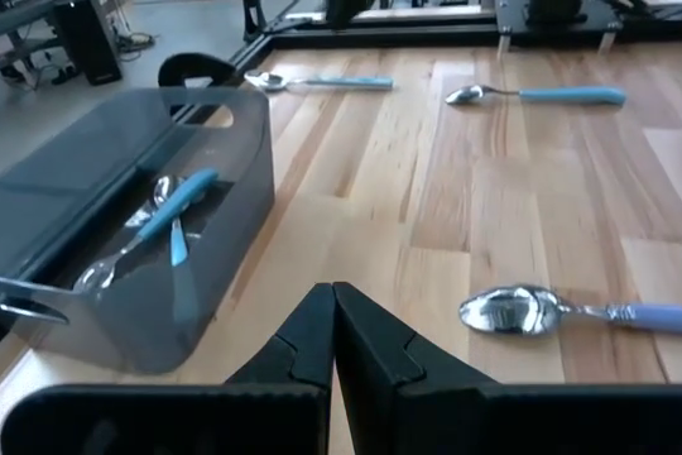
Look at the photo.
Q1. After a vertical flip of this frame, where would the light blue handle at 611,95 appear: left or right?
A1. right

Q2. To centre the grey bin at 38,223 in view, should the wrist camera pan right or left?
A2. left

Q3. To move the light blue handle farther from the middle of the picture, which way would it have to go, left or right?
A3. right

